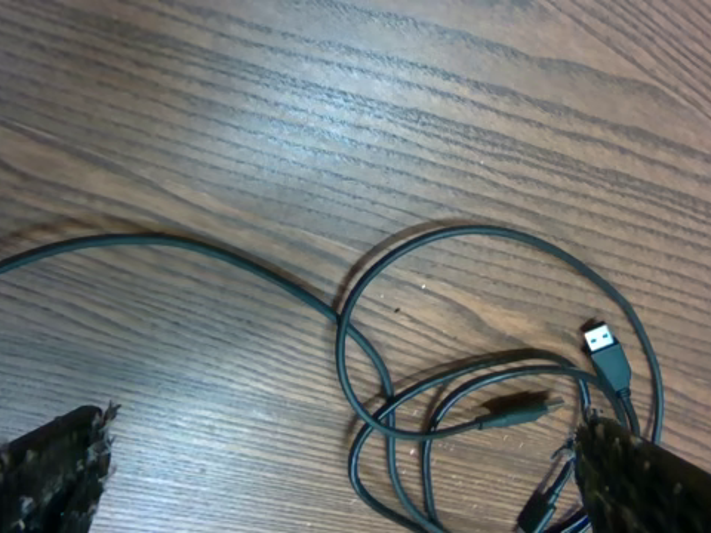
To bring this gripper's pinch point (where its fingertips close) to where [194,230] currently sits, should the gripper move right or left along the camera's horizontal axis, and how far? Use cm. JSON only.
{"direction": "left", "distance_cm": 5.8}

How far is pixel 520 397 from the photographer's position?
25.0 cm

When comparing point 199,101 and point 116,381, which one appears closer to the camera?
point 199,101

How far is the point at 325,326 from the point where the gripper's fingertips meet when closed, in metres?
0.111

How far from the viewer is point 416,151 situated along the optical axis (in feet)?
0.640

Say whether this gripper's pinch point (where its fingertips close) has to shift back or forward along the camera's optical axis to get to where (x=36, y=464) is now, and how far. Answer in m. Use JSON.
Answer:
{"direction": "back", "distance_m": 0.022}

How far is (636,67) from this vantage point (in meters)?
0.212

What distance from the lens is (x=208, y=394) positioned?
0.200 metres

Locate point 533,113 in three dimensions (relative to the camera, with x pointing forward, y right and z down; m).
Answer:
(0.205, 0.076, -0.065)

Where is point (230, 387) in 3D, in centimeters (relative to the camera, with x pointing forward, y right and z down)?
(20.2, -5.3, 5.1)

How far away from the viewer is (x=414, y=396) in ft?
0.742

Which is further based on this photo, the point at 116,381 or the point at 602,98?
the point at 602,98

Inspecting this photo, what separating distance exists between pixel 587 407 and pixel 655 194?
11.8 centimetres

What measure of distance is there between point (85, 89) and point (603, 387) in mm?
273

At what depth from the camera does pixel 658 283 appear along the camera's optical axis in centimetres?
25.5

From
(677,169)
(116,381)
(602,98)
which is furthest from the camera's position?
(677,169)

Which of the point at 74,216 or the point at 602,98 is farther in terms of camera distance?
the point at 602,98

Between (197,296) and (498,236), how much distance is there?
13.2 cm

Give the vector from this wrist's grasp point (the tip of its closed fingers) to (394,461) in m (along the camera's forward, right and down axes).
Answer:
(0.138, 0.021, 0.060)

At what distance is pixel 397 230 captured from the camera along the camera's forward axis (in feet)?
0.664

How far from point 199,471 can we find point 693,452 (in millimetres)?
303

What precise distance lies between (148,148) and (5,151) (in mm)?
44

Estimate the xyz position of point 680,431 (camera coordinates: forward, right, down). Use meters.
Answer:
(0.297, 0.201, 0.102)

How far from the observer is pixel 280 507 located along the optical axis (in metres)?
0.227

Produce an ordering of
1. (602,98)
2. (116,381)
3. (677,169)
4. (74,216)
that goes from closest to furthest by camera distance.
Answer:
(74,216)
(116,381)
(602,98)
(677,169)

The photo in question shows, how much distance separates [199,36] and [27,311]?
0.115 metres

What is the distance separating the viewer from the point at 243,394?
0.204 meters
